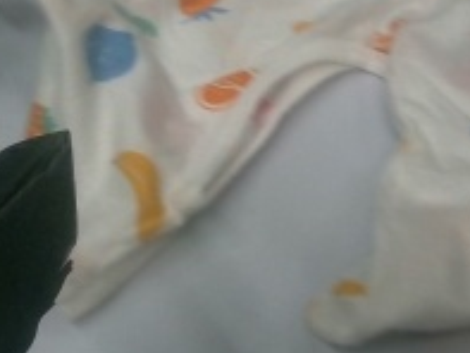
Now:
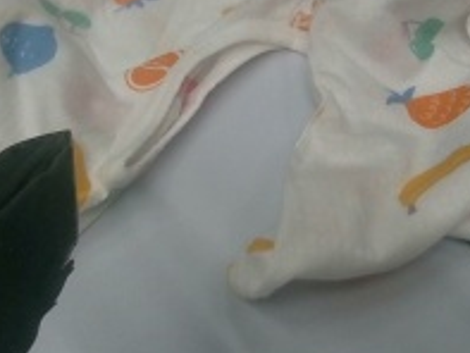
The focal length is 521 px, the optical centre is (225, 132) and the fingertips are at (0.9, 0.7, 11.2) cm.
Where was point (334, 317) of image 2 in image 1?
out of view
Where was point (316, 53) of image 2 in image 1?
[397, 78]
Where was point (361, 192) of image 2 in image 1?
[453, 234]
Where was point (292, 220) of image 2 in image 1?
[383, 264]
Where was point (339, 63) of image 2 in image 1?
[423, 90]
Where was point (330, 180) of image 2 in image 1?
[419, 220]
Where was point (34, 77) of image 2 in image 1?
[113, 87]
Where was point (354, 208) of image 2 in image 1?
[446, 253]
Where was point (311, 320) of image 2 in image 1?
out of view
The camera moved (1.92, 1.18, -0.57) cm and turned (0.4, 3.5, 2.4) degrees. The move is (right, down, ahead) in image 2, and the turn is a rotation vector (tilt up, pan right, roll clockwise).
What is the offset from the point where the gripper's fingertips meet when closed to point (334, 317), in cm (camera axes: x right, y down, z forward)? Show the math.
Same point in image 1: out of view, so can't triangulate
Depth by eye ≈ 17.2 cm
Right of the camera = (x − centre x) × depth / focal length = (334 − 225) × 17.2 / 521 = 3.6 cm
Down from the camera = (y − centre y) × depth / focal length = (317 − 132) × 17.2 / 521 = 6.1 cm
Offset = (right, down, depth) − fingertips = (3.6, 6.1, 17.2) − (0.9, 0.7, 11.2) = (2.7, 5.4, 6.0) cm
Between the fingers? no
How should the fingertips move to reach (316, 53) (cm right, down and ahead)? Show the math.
Same point in image 1: (397, 78)
Lens distortion: small
With the camera's turn undone = (397, 78) rotated by (-0.4, -3.5, -2.4) degrees = (360, 76)
Parallax in x = 360 − 316 = 44 px
Pixels from centre = 360 − 225 = 135 px
Depth = (focal length × move right − pixels from centre × move ahead) / parallax = (521 × 1.92 − 135 × (-0.57)) / 44 = (1000.32 − (-76.95)) / 44 = 1077.27 / 44 = 24.5 cm
Right of the camera = (x − centre x) × depth / focal length = (316 − 225) × 24.5 / 521 = 4.3 cm
Down from the camera = (y − centre y) × depth / focal length = (53 − 132) × 24.5 / 521 = -3.7 cm
Offset = (right, down, depth) − fingertips = (4.3, -3.7, 24.5) − (0.9, 0.7, 11.2) = (3.4, -4.4, 13.3) cm
Between the fingers? no
